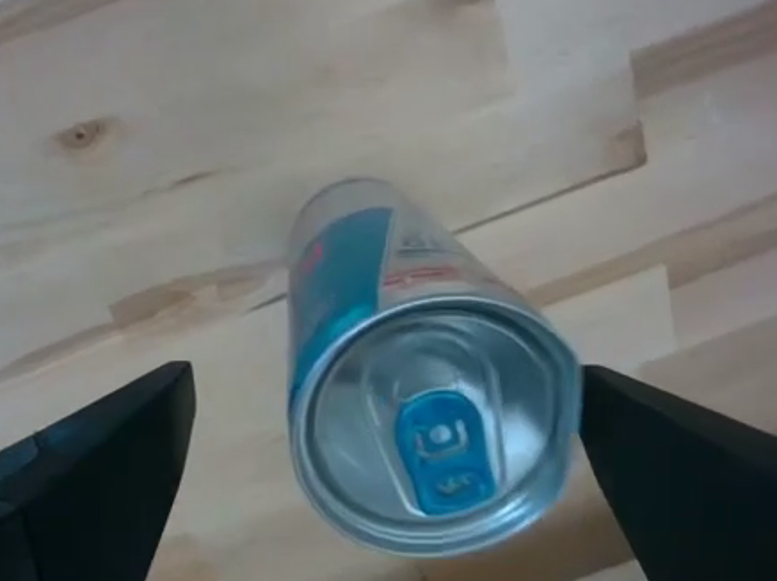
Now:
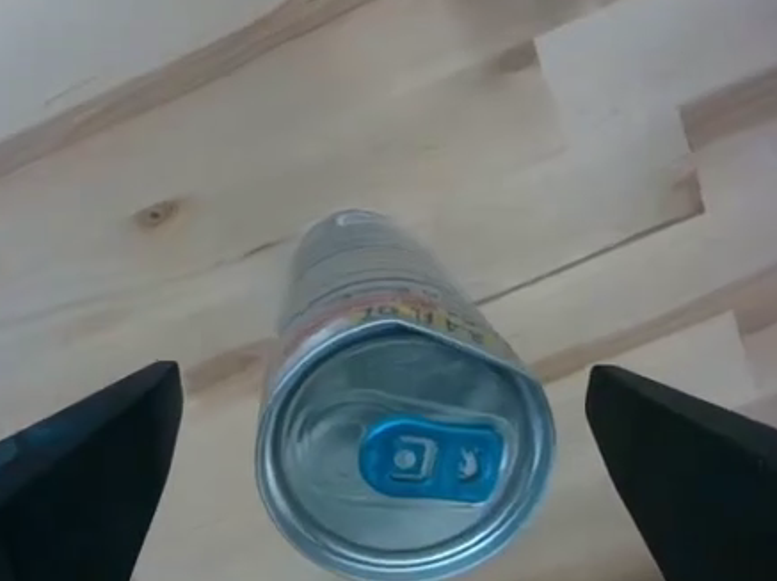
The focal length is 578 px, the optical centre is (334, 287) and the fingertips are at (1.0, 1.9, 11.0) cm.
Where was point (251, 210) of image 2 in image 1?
[186, 136]
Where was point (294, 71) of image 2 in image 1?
out of view
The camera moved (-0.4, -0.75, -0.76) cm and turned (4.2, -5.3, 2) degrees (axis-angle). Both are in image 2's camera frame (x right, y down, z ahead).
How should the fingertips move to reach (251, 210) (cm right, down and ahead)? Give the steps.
Match in image 1: (186, 136)
Lens distortion: small
Without the rotation = (186, 136) rotated by (-4.2, 5.3, -2) degrees = (239, 187)
Disparity in y = 187 − 210 = -23 px
Pixels from centre = 187 − 287 = -100 px
Depth = (focal length × move down − pixels from centre × move ahead) / disparity = (578 × (-0.75) − (-100) × (-0.76)) / (-23) = (-433.5 − 76) / (-23) = -509.5 / (-23) = 22.2 cm
Right of the camera = (x − centre x) × depth / focal length = (251 − 334) × 22.2 / 578 = -3.2 cm
Down from the camera = (y − centre y) × depth / focal length = (210 − 287) × 22.2 / 578 = -3.0 cm
Offset = (right, down, depth) − fingertips = (-3.2, -3.0, 22.2) − (1.0, 1.9, 11.0) = (-4.2, -4.9, 11.2) cm
Between the fingers? no
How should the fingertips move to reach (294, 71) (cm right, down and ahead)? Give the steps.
Match in image 1: out of view, so can't triangulate
Depth by eye ≈ 21.3 cm
Right of the camera = (x − centre x) × depth / focal length = (294 − 334) × 21.3 / 578 = -1.5 cm
Down from the camera = (y − centre y) × depth / focal length = (71 − 287) × 21.3 / 578 = -8.0 cm
Offset = (right, down, depth) − fingertips = (-1.5, -8.0, 21.3) − (1.0, 1.9, 11.0) = (-2.5, -9.9, 10.3) cm
Between the fingers? no
